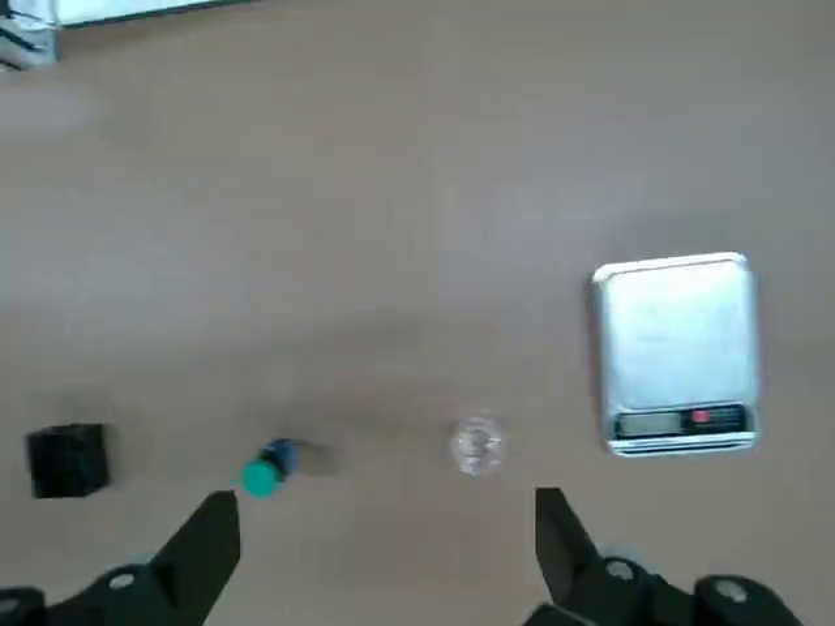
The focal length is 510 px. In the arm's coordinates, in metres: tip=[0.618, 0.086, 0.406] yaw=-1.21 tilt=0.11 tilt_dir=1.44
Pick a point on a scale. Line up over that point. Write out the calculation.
Scale: pixel (676, 318)
Going straight down, the gripper lands at: (448, 341)
Gap right in the image ≈ 0.229 m
Gap up in the image ≈ 0.026 m
Image right, in the arm's axes = (cos(yaw), sin(yaw)) = (cos(-1.21), sin(-1.21)) = (0.353, -0.936)
Image up, in the arm's axes = (-sin(yaw), cos(yaw)) = (0.936, 0.353)
Move = gap right · image right + gap up · image up = 0.229 · (0.353, -0.936) + 0.026 · (0.936, 0.353) = (0.105, -0.205) m
New position = tip + move = (0.618, 0.086) + (0.105, -0.205) = (0.723, -0.119) m
Length of the move = √(0.105² + (-0.205)²) = 0.230 m
Lined up to begin with (within 0.02 m)? 0.230 ≥ 0.02, so no
